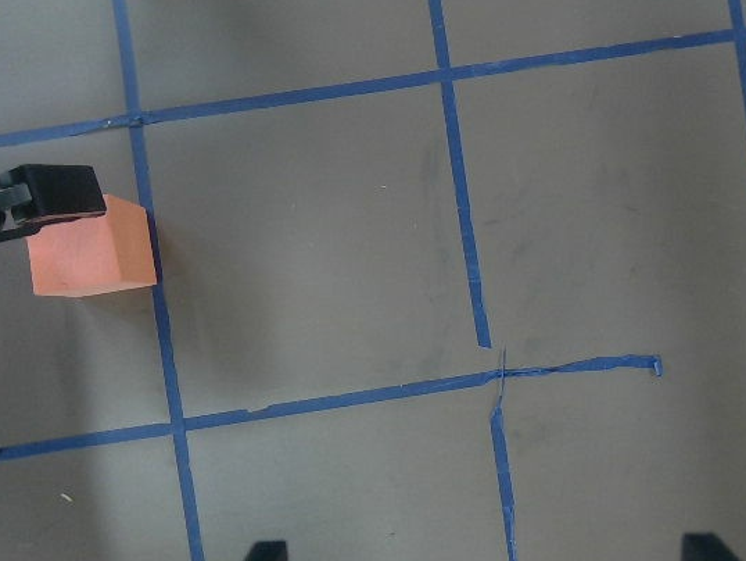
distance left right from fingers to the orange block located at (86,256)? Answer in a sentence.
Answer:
The left/right displacement of the orange block located at (86,256) relative to the tool tip is 9.8 in left.
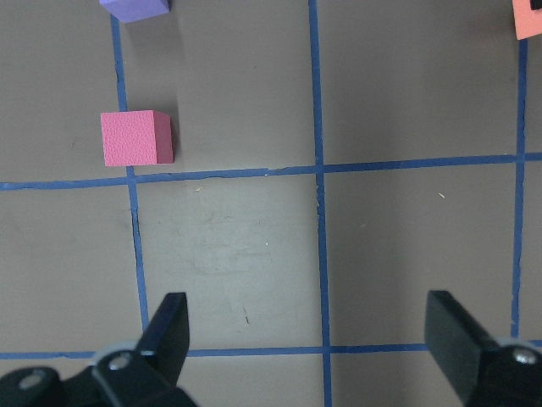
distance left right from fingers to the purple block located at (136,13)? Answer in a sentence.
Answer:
The left/right displacement of the purple block located at (136,13) relative to the tool tip is 7.2 in left.
